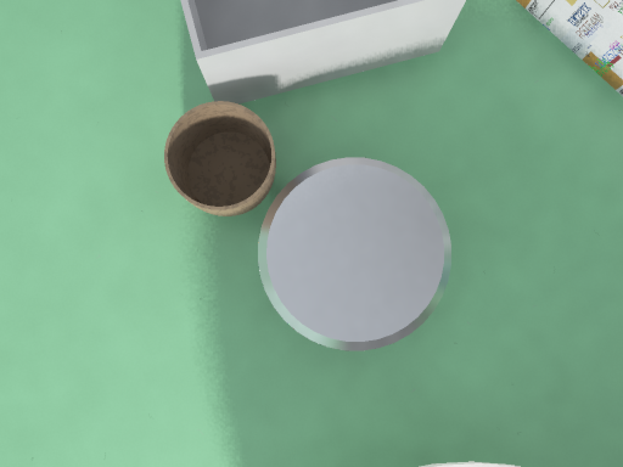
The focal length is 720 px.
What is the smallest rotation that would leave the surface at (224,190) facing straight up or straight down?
Around 0 degrees.
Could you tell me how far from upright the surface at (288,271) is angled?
Around 90 degrees.
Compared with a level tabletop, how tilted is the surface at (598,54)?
Around 90 degrees.
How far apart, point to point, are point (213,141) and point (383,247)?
Around 10 centimeters.
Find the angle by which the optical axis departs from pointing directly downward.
Around 6 degrees.
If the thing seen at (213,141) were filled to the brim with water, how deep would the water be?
Around 4 centimeters.
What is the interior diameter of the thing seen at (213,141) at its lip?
Around 4 centimeters.
